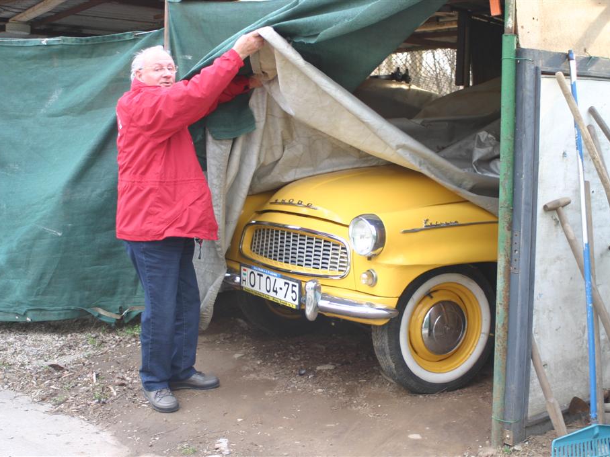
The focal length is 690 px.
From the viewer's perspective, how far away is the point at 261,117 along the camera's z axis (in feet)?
13.9

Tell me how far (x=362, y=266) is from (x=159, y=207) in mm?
1156

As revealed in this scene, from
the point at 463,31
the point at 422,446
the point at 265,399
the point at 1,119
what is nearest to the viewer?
the point at 422,446

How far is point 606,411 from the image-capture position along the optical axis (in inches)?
125

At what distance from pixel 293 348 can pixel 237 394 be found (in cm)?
86

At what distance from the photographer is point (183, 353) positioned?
13.5 feet

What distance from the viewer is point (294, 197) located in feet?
14.0

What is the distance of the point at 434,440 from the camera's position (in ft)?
11.6

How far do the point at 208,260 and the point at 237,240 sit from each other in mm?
224

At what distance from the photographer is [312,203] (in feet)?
13.5

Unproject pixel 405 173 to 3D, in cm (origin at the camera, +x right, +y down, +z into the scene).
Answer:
(65, -36, 445)

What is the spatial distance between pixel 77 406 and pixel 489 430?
91.2 inches

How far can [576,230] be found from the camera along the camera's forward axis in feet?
11.3

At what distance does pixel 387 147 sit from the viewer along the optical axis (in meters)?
3.87

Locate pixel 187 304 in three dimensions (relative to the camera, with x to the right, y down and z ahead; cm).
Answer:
(-70, 45, 411)

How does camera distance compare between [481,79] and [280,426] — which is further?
[481,79]

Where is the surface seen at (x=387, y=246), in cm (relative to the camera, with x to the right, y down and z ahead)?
(44, 10, 371)

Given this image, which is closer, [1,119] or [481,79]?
[1,119]

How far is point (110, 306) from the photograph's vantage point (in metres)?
5.03

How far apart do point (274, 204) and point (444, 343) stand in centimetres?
134

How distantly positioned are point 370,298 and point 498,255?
0.78 m

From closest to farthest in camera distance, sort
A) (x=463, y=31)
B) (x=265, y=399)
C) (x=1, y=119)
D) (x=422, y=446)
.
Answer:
1. (x=422, y=446)
2. (x=265, y=399)
3. (x=1, y=119)
4. (x=463, y=31)
